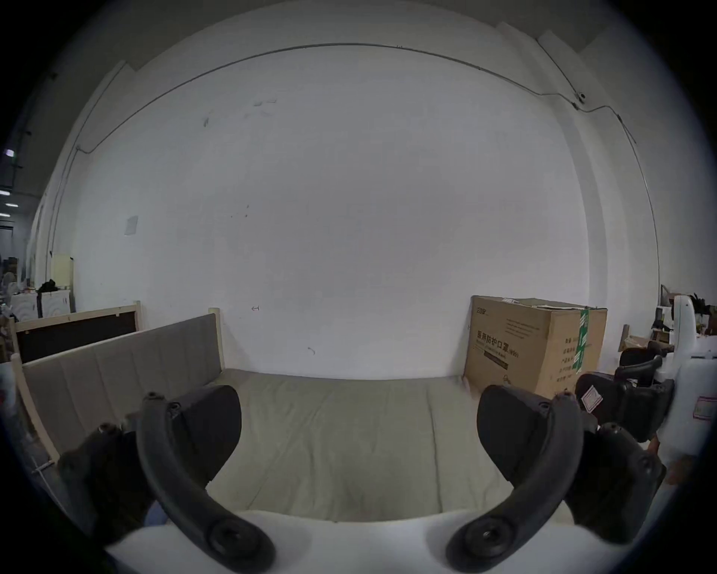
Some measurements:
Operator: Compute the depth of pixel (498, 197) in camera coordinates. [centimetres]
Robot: 111.0 centimetres
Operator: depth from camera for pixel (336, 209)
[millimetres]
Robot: 1112 millimetres
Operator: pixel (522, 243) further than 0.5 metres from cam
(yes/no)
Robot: yes
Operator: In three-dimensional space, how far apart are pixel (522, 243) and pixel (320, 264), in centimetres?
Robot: 130.9 centimetres
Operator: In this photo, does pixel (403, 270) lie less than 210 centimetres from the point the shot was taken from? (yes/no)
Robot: yes
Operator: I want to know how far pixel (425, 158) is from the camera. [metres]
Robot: 1.097 metres
